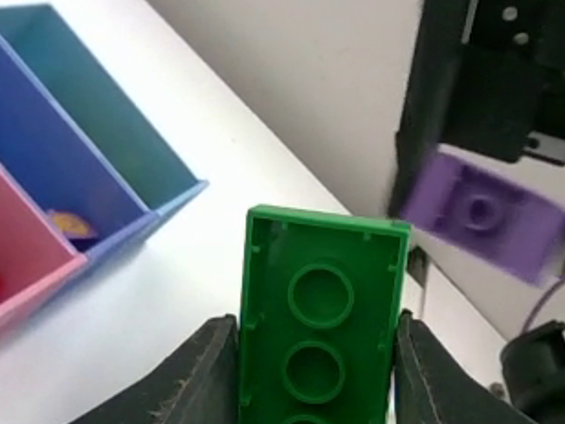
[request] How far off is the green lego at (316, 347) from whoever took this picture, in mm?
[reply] 142
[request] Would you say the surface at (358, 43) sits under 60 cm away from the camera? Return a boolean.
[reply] false
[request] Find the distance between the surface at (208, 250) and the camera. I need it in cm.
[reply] 60.3
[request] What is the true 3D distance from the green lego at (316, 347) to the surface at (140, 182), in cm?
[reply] 41.3
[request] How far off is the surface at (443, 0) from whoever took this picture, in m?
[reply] 0.298
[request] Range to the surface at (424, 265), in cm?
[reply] 90.5
